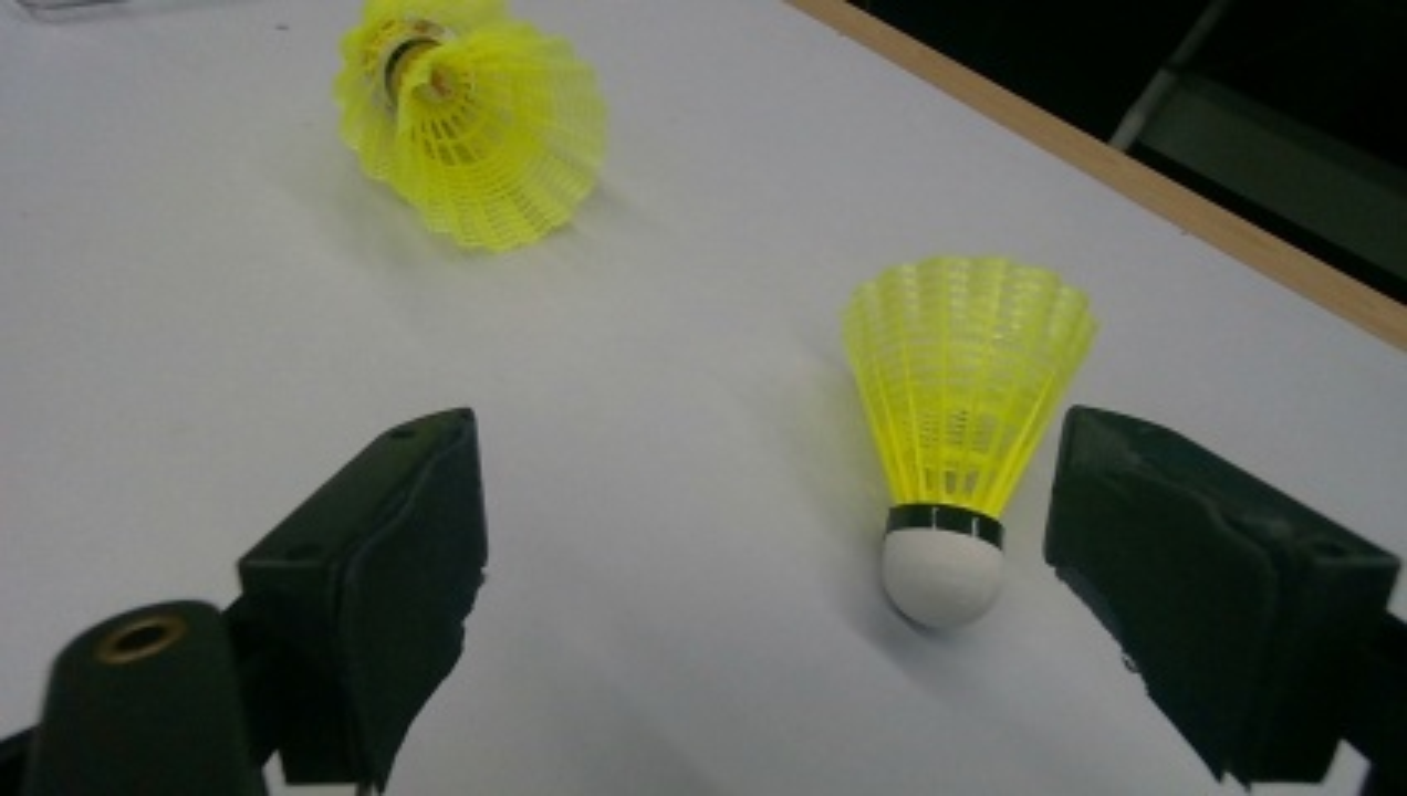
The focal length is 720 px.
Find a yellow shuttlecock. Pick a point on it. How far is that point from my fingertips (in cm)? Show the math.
Where the fingertips would meet: pixel (759, 440), depth ≈ 11.2 cm
Yellow shuttlecock: pixel (970, 330), depth ≈ 16.6 cm
Ahead = object depth − fingertip depth = 16.6 − 11.2 = 5.4 cm
Right of the fingertips ≈ 5.3 cm
Down from the fingertips ≈ -2.2 cm
Distance = √(ahead² + right² + down²) = √(5.4² + 5.3² + (-2.2)²) = 7.9 cm
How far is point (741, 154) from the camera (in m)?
0.290
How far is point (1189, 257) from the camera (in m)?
0.311
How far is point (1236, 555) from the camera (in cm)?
6.7
